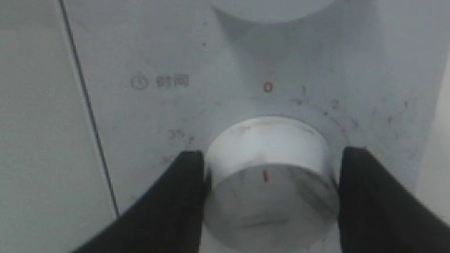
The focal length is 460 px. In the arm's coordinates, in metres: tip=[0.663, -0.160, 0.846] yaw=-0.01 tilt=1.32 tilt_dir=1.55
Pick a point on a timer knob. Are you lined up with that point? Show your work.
Timer knob: at (270, 206)
Spot straight below the gripper: (269, 182)
Offset right in the image ≈ 0.000 m
Offset up in the image ≈ -0.004 m
Image right, in the arm's axes = (cos(yaw), sin(yaw)) = (cos(-0.01), sin(-0.01)) = (1.000, -0.010)
Image up, in the arm's axes = (-sin(yaw), cos(yaw)) = (0.010, 1.000)
Move = offset right × image right + offset up × image up = 0.000 × (1.000, -0.010) + (-0.004) × (0.010, 1.000) = (0.000, -0.004) m
Target = tip + move = (0.663, -0.160) + (0.000, -0.004) = (0.663, -0.164) m
Length of the move = √(0.000² + (-0.004)²) = 0.004 m
Lined up (within 0.02 m)? 0.004 < 0.02, so yes
